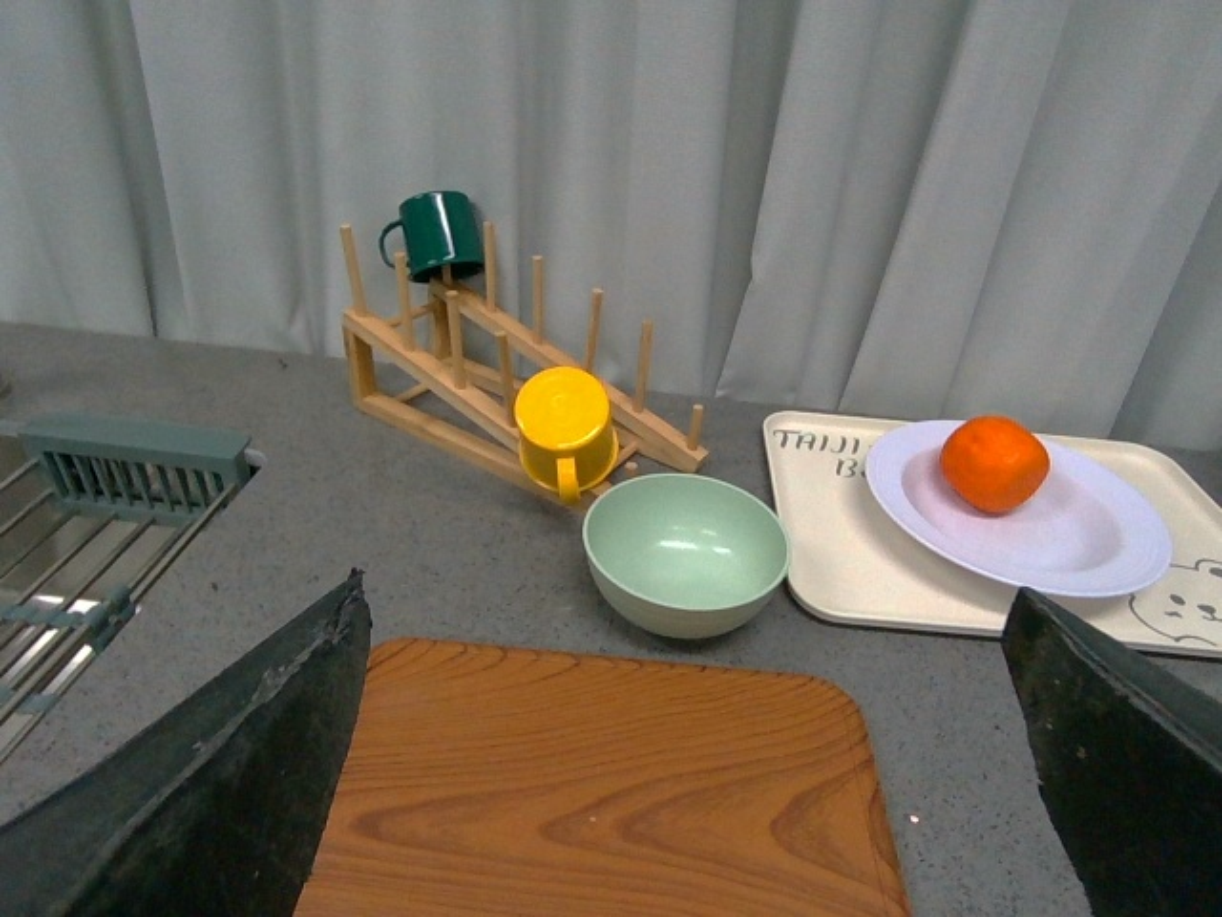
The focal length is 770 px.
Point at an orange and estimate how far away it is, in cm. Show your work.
Pixel: (995, 463)
Edges: (959, 426), (1028, 495)
Size in the image = sqrt((1028 - 959)**2 + (495 - 426)**2) = 98 px
True size ~ 7.5 cm
Depth = focal length * true size / size in the image = 770 * 7.5 / 98 = 58.9 cm
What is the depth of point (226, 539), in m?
0.561
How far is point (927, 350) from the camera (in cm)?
71.6
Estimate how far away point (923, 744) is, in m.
0.438
